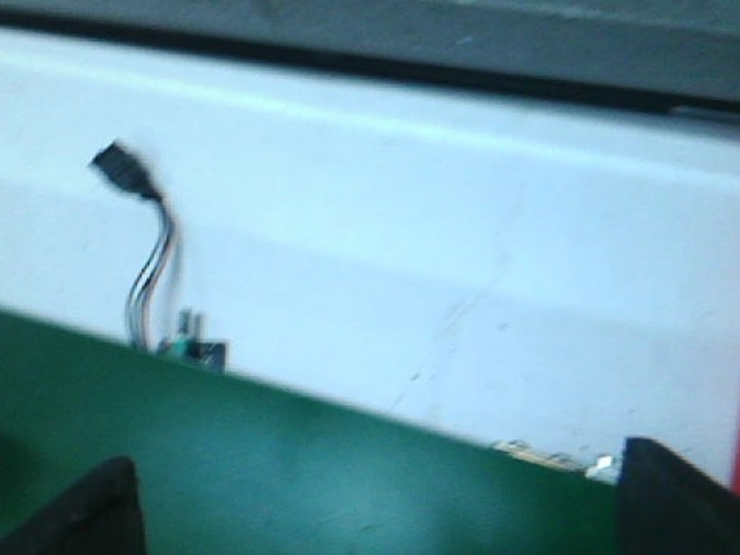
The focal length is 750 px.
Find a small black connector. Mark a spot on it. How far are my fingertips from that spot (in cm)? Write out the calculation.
Where the fingertips would meet: at (385, 505), depth ≈ 11.7 cm
Small black connector: at (124, 170), depth ≈ 39.2 cm
Forward = object depth - fingertip depth = 39.2 - 11.7 = 27.5 cm
Right of the fingertips ≈ -13.4 cm
Down from the fingertips ≈ -9.9 cm
Distance = √(forward² + right² + down²) = √(27.5² + (-13.4)² + (-9.9)²) = 32.2 cm
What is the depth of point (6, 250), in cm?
40.2
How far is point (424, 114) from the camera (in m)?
0.370
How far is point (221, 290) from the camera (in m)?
0.371
